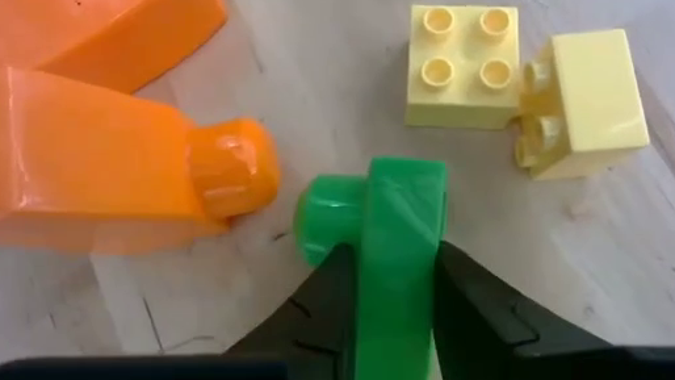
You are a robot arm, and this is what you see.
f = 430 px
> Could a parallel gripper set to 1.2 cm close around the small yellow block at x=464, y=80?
No
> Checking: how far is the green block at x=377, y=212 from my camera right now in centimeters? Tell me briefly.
Around 10.2 cm.
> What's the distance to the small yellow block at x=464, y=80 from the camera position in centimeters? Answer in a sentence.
The depth is 11.8 cm.
